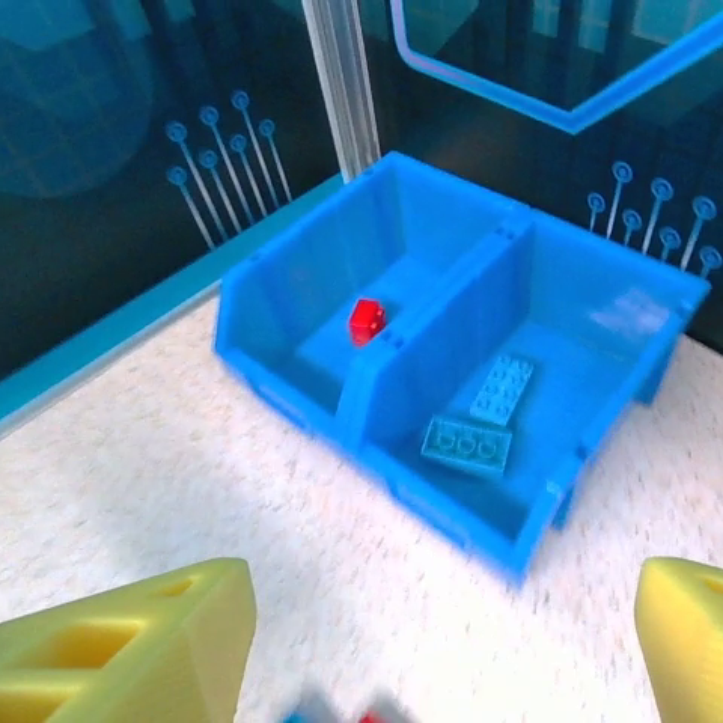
Q: Suppose the image is mirrored so that its top and bottom trade places. Is the blue bin at [509, 282] then on the left or right side?
A: right
Q: If this image were spun half a turn, would the gripper appear right of the red lego at [368, 320]?
A: no
